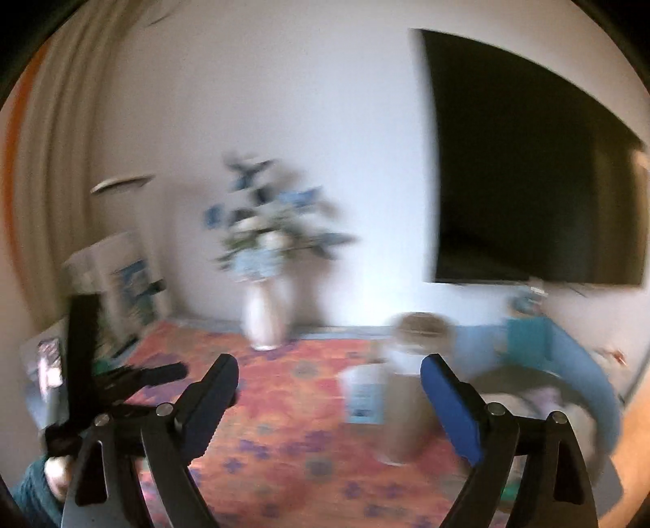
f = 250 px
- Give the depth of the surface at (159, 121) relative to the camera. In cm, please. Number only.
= 51.2
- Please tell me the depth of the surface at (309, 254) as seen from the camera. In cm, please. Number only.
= 59.8
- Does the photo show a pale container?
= Yes
